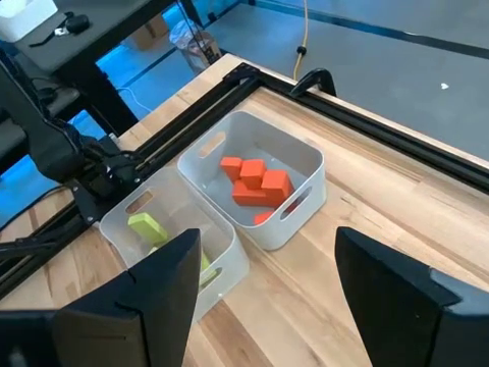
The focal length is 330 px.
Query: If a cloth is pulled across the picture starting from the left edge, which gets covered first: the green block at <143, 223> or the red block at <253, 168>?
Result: the green block
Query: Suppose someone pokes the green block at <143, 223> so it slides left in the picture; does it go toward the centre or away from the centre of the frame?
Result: away from the centre
